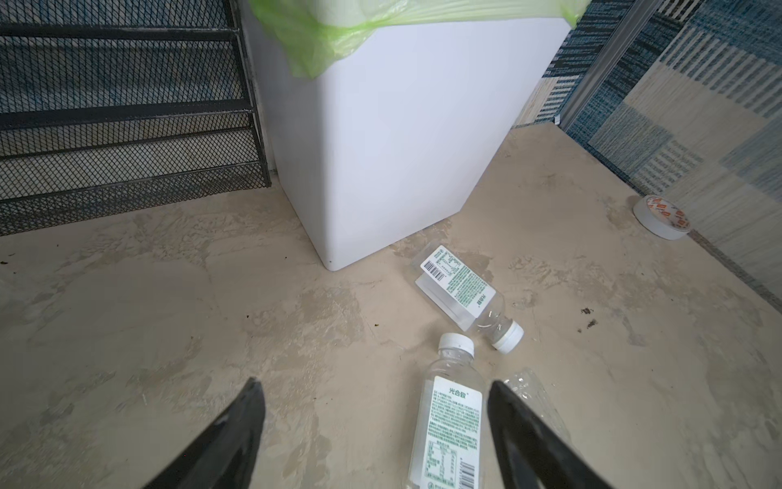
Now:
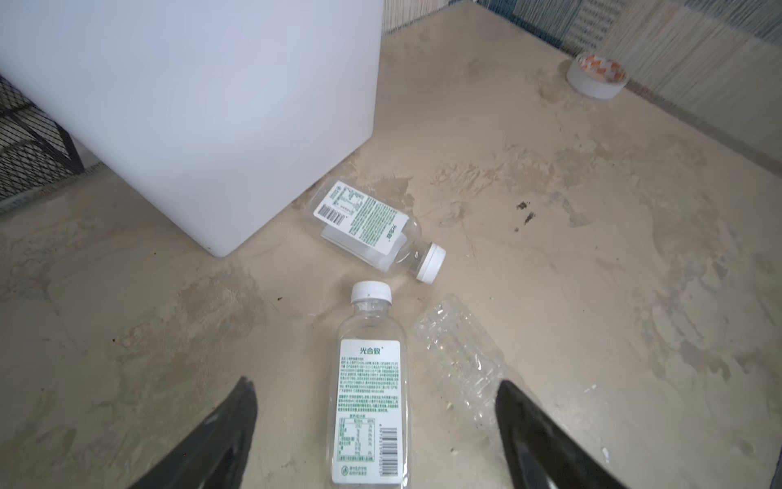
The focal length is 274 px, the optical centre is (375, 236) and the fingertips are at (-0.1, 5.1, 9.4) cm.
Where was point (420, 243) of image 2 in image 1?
[502, 317]
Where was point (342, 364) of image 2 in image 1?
[434, 396]
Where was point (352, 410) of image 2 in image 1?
[438, 437]
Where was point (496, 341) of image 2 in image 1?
[564, 421]
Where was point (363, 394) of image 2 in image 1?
[448, 427]
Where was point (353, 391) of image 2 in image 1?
[440, 422]
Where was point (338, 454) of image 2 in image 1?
[426, 470]
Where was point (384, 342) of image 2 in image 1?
[470, 390]
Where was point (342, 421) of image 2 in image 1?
[431, 444]
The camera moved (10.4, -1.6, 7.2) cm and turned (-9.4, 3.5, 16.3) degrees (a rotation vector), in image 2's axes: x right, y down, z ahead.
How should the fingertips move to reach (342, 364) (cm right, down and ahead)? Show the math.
Same point in image 1: (434, 396)
Lens distortion: small
With the camera's turn undone = (434, 396) rotated by (9.4, -3.5, -16.3) degrees = (446, 321)
Parallax in x = 446 - 342 = 104 px
Pixels from centre = 446 - 375 = 71 px
Depth = (focal length * move right - pixels from centre * move ahead) / parallax = (274 * 10.4 - 71 * 7.2) / 104 = (2849.6 - 511.2) / 104 = 2338.4 / 104 = 22.5 cm
Right of the camera ~ -2.7 cm
Down from the camera ~ 9.9 cm
Offset = (right, down, depth) - fingertips = (-2.7, 9.9, 22.5) - (-0.1, 5.1, 9.4) = (-2.6, 4.8, 13.1) cm
Would the fingertips close on that exact spot? no
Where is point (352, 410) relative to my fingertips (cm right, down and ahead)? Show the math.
Same point in image 1: (438, 437)
Lens distortion: small
With the camera's turn undone = (438, 437) rotated by (9.4, -3.5, -16.3) degrees = (458, 353)
Parallax in x = 458 - 352 = 106 px
Pixels from centre = 458 - 375 = 83 px
Depth = (focal length * move right - pixels from centre * move ahead) / parallax = (274 * 10.4 - 83 * 7.2) / 106 = (2849.6 - 597.6) / 106 = 2252 / 106 = 21.2 cm
Right of the camera ~ -1.8 cm
Down from the camera ~ 12.6 cm
Offset = (right, down, depth) - fingertips = (-1.8, 12.6, 21.2) - (-0.1, 5.1, 9.4) = (-1.7, 7.5, 11.8) cm
Would the fingertips close on that exact spot? no
